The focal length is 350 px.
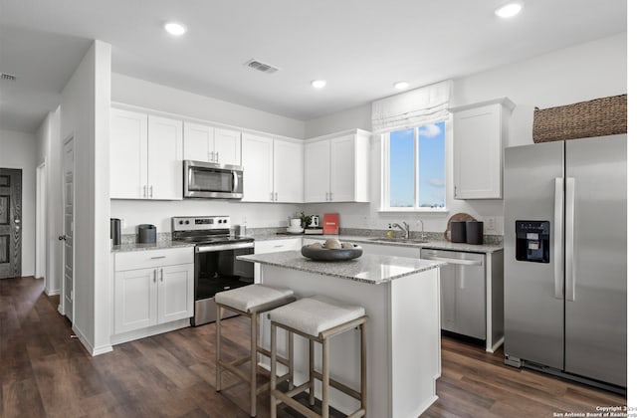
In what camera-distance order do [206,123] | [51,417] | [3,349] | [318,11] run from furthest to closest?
[206,123] > [3,349] > [318,11] > [51,417]

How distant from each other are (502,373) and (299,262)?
1.82 meters

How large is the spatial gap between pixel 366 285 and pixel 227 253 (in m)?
2.29

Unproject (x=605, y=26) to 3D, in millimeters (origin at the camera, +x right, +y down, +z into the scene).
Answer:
(2373, -1510, 2926)

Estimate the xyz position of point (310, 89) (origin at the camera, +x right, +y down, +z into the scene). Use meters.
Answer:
(-0.10, -1.48, 4.38)

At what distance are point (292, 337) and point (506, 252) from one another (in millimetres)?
1875

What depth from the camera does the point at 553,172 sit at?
2693mm

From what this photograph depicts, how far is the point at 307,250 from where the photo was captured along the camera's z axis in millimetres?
2514

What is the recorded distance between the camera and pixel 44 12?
8.75 feet

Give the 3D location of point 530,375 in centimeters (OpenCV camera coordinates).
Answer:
(162, 128, 271)

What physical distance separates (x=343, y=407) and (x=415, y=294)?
0.85 m

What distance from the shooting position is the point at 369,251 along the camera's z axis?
416 centimetres

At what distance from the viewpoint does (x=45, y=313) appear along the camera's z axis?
4.29m

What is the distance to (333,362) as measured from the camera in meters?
2.30

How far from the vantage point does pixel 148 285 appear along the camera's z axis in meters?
3.50

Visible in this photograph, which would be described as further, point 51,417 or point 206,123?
point 206,123

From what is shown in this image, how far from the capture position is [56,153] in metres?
5.16

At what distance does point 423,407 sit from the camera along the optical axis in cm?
225

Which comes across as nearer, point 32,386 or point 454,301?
point 32,386

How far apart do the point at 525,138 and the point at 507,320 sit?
1.80 metres

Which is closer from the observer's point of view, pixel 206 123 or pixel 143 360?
pixel 143 360

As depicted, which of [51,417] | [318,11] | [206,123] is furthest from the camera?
[206,123]

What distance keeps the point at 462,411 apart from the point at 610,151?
204 centimetres
